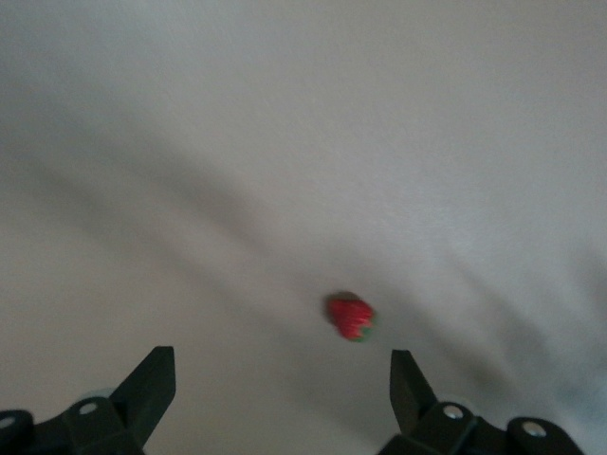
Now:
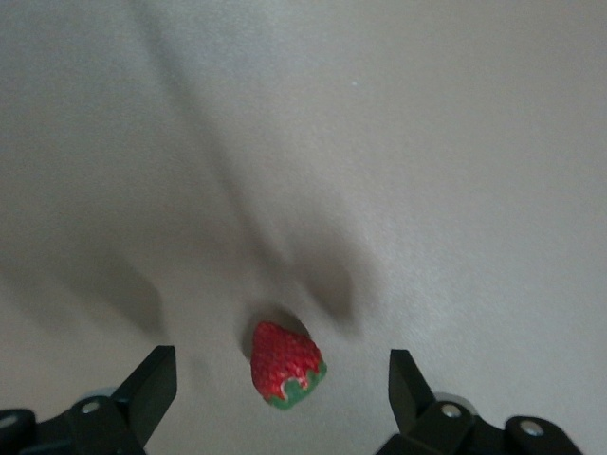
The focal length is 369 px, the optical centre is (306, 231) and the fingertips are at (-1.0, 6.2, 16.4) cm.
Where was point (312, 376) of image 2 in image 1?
[371, 320]
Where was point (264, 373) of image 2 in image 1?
[342, 326]
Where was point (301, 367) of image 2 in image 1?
[363, 317]
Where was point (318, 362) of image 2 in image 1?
[371, 311]
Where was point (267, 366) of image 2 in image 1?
[343, 323]
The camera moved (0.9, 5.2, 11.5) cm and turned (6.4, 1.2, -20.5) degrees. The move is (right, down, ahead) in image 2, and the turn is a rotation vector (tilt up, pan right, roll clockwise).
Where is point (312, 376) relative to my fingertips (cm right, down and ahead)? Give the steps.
In image 1: (371, 320)
Lens distortion: small
With the camera's turn undone = (371, 320) rotated by (-6.4, -1.2, 20.5) degrees = (322, 381)
Shift in x = 322 - 312 = 10 px
Pixels from centre = 322 - 306 = 16 px
Depth = (focal length * move right - pixels from centre * move ahead) / shift = (369 * 0.9 - 16 * 11.5) / 10 = (332.1 - 184) / 10 = 148.1 / 10 = 14.8 cm
Right of the camera = (x - centre x) * depth / focal length = (312 - 306) * 14.8 / 369 = 0.2 cm
Down from the camera = (y - centre y) * depth / focal length = (376 - 231) * 14.8 / 369 = 5.8 cm
Offset = (right, down, depth) - fingertips = (0.2, 5.8, 14.8) - (-1.0, 6.2, 16.4) = (1.2, -0.4, -1.6) cm
Between the fingers? yes
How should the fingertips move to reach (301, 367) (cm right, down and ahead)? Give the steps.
In image 1: (363, 317)
Lens distortion: small
With the camera's turn undone = (363, 317) rotated by (-6.4, -1.2, 20.5) degrees = (315, 375)
Shift in x = 315 - 301 = 14 px
Pixels from centre = 315 - 306 = 9 px
Depth = (focal length * move right - pixels from centre * move ahead) / shift = (369 * 0.9 - 9 * 11.5) / 14 = (332.1 - 103.5) / 14 = 228.6 / 14 = 16.3 cm
Right of the camera = (x - centre x) * depth / focal length = (301 - 306) * 16.3 / 369 = -0.2 cm
Down from the camera = (y - centre y) * depth / focal length = (367 - 231) * 16.3 / 369 = 6.0 cm
Offset = (right, down, depth) - fingertips = (-0.2, 6.0, 16.3) - (-1.0, 6.2, 16.4) = (0.8, -0.2, -0.1) cm
Between the fingers? yes
